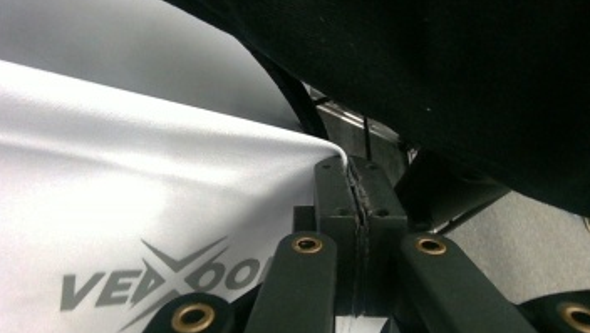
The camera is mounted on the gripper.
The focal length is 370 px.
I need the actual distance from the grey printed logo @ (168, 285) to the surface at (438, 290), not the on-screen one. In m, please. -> The surface at (438, 290) lies at a distance from the grey printed logo @ (168, 285) of about 0.12 m.
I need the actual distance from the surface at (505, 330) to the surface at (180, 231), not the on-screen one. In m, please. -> The surface at (180, 231) lies at a distance from the surface at (505, 330) of about 0.12 m.
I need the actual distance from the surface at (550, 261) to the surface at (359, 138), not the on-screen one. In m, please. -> The surface at (359, 138) lies at a distance from the surface at (550, 261) of about 1.21 m.
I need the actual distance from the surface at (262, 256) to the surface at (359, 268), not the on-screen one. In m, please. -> The surface at (359, 268) lies at a distance from the surface at (262, 256) of about 0.09 m.
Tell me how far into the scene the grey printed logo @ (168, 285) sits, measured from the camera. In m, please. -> The camera sees the grey printed logo @ (168, 285) at a depth of 0.15 m.
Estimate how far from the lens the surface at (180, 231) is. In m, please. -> The camera is separated from the surface at (180, 231) by 0.15 m.
